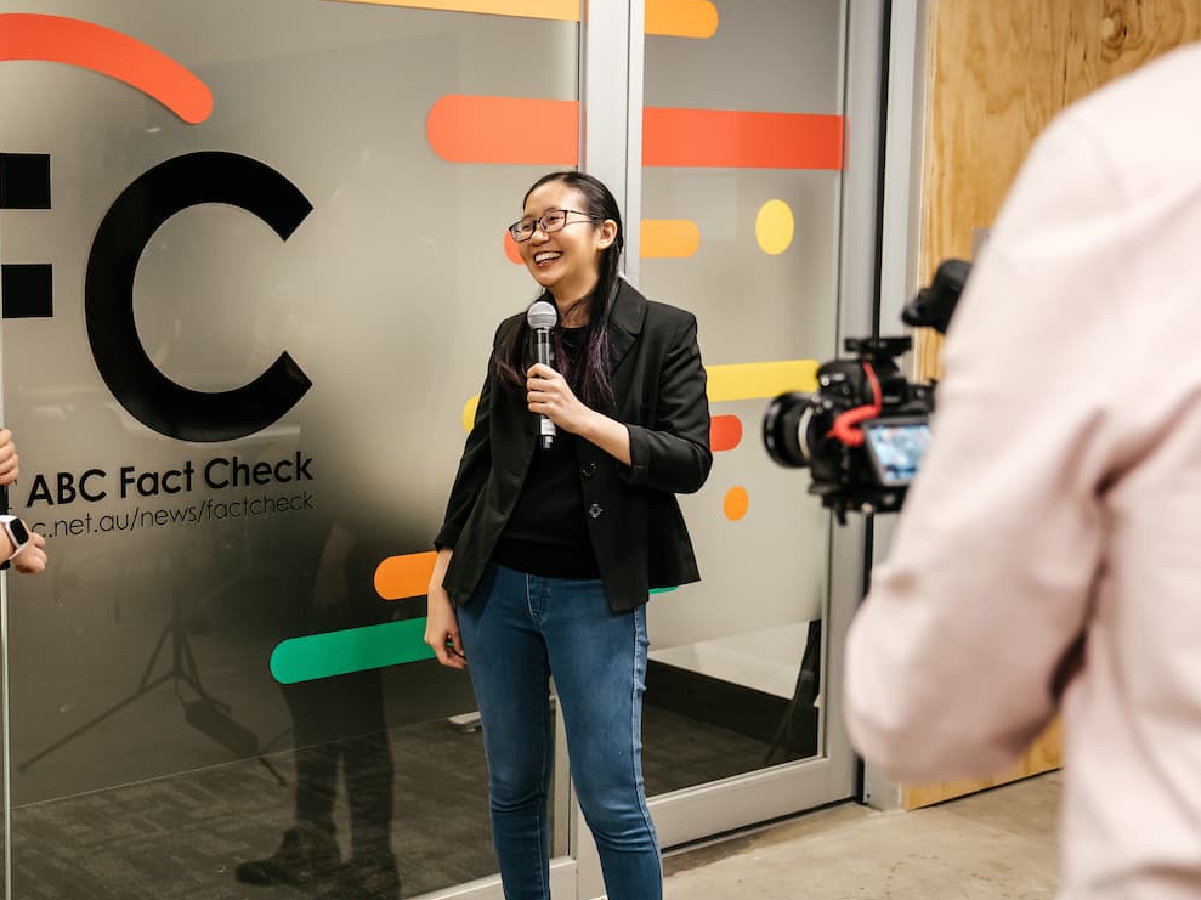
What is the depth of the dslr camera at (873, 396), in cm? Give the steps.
Endpoints: (762, 435), (971, 264)
True span ≈ 26.0 cm
Span in the image = √((971 − 762)² + (435 − 264)²) = 270 px
Focal length ≈ 1560 px
Distance = focal length × true span / span in the image = 1560 × 26.0 / 270 = 150.2 cm
